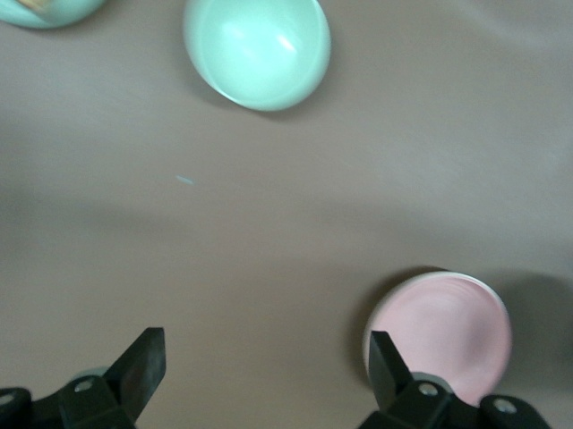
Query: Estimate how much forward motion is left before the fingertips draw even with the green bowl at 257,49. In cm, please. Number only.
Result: 24.3
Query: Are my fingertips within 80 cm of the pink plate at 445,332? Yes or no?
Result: Yes.
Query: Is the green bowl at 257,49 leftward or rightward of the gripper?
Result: left
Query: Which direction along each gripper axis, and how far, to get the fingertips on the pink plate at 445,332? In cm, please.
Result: 21.9 to the right / 11.7 down / 28.9 forward
